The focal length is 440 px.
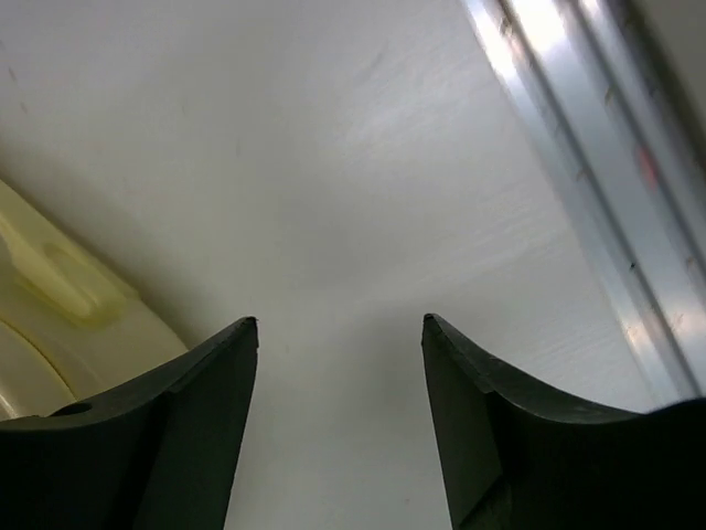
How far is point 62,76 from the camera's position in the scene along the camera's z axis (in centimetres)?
26.4

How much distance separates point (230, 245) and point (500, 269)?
6.14 inches

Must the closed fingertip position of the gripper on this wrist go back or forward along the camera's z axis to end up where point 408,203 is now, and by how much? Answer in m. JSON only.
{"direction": "forward", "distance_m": 0.088}

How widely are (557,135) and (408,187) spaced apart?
0.079m

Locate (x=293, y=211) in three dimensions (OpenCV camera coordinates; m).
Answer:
(-0.035, -0.033, 0.250)

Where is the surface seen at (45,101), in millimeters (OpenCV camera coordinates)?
(-193, -104, 269)

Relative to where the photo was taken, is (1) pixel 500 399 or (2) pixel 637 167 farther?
(2) pixel 637 167

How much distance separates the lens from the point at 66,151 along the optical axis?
27.2cm

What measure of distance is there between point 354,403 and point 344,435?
0.075 ft

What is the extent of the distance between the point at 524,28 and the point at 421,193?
0.093 meters

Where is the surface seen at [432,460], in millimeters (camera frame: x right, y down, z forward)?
(47, 115, 259)

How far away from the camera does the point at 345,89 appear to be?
0.767 feet

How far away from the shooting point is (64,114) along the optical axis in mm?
268

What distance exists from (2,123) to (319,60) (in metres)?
0.213

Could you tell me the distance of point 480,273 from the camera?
9.26 inches

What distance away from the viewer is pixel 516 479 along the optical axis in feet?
0.206

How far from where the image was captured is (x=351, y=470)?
0.272 meters

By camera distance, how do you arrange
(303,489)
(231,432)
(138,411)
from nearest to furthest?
1. (138,411)
2. (231,432)
3. (303,489)

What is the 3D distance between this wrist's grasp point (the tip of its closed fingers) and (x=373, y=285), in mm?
101

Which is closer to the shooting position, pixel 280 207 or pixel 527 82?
pixel 527 82

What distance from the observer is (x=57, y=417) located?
0.222 ft

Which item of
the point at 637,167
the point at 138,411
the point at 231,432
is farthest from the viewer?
the point at 637,167

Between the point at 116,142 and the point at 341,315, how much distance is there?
0.569 feet

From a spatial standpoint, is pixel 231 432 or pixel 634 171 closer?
pixel 231 432

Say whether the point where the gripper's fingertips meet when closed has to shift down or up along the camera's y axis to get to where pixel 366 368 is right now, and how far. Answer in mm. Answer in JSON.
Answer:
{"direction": "down", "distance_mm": 40}

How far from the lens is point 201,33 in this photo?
0.798ft

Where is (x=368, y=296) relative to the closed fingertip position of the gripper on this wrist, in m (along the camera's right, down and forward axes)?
(0.013, -0.003, 0.101)
